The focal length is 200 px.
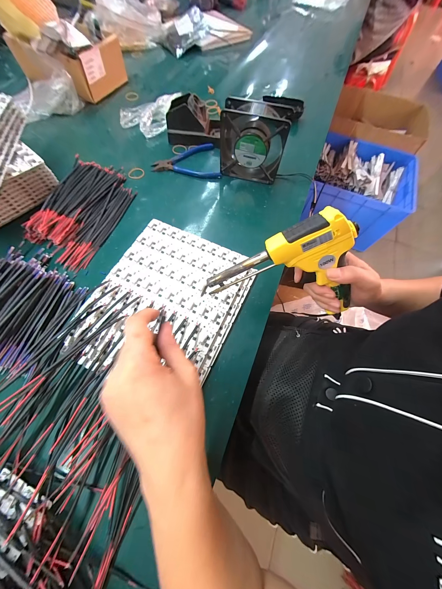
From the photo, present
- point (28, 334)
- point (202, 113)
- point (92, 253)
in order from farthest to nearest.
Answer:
point (202, 113) → point (92, 253) → point (28, 334)

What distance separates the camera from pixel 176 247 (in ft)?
1.106

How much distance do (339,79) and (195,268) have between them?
0.877 m

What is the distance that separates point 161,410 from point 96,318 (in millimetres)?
210

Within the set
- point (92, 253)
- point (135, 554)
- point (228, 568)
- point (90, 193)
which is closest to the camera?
point (228, 568)

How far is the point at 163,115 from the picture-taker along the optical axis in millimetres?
525

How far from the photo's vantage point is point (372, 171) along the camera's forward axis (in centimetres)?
121.7

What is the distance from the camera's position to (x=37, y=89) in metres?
0.487

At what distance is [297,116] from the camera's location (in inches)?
20.23

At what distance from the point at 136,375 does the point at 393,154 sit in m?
1.875

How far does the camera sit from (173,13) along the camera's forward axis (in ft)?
2.579

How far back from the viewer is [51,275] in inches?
12.20

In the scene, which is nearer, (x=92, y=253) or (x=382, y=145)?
(x=92, y=253)

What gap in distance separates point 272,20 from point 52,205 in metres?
1.237

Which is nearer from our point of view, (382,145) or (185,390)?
(185,390)

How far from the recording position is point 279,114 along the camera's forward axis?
1.117ft

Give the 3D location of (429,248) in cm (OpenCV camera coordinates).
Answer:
(164.8, -36.2, 156.4)

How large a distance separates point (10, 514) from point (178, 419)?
0.760 ft

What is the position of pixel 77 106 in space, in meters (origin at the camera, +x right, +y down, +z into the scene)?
(-0.375, -0.492, 0.519)

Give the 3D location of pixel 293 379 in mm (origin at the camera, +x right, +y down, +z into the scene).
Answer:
(105, 124, 289)

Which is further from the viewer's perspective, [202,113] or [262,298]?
[202,113]

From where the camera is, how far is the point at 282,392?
280mm

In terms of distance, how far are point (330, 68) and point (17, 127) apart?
936 mm
